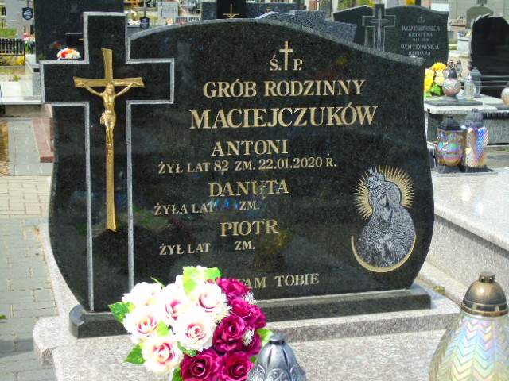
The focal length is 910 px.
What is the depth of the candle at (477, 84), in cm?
990.0
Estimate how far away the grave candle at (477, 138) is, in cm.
535.0
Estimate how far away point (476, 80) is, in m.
9.84
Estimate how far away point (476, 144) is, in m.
5.28
